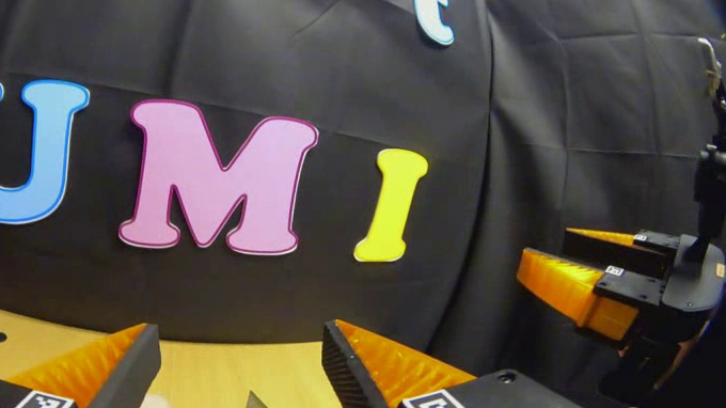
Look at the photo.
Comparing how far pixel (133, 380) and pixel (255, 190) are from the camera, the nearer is pixel (133, 380).
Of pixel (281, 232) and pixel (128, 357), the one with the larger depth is pixel (281, 232).
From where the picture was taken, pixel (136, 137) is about 488 mm away.
